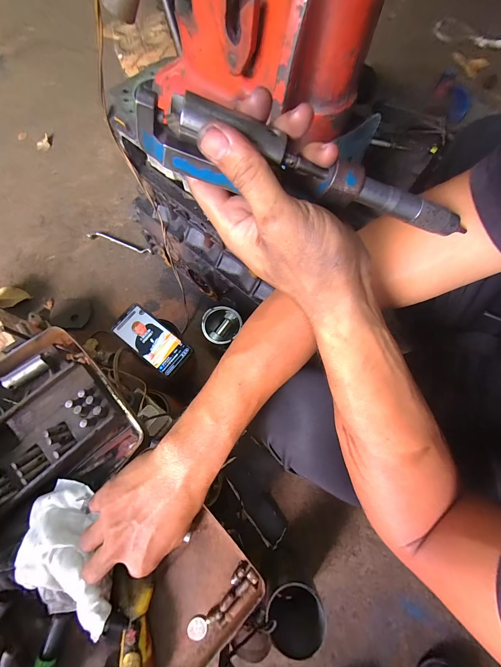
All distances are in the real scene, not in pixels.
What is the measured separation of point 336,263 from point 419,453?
0.164 metres

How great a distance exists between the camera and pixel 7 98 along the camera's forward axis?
3.598ft

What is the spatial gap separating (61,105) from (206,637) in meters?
1.590

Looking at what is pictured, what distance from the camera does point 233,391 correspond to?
253 millimetres

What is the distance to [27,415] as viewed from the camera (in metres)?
0.330

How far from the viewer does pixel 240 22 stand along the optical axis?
263 mm

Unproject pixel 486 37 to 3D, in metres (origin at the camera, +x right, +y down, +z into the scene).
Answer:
(1.000, -1.257, 1.158)

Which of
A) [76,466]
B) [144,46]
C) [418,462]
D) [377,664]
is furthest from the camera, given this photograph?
[144,46]

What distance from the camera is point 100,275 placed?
32.57 inches

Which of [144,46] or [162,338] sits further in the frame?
[144,46]

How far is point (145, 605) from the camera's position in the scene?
281mm

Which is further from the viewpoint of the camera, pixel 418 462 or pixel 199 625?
pixel 199 625

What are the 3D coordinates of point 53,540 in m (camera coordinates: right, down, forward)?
(-0.193, 0.204, 0.268)

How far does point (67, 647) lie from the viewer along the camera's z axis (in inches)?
10.88

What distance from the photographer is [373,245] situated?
252 millimetres

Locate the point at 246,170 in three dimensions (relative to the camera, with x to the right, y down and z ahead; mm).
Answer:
(-2, -82, 138)

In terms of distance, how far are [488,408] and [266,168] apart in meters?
0.353

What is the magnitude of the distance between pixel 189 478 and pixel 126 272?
75.2 cm

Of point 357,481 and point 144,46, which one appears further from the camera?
point 144,46

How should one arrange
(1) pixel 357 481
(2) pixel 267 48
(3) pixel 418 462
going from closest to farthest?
(3) pixel 418 462 → (1) pixel 357 481 → (2) pixel 267 48

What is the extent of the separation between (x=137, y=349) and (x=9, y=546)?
1.049 ft

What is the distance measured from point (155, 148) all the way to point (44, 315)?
0.833 meters

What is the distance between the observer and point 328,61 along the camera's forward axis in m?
0.273
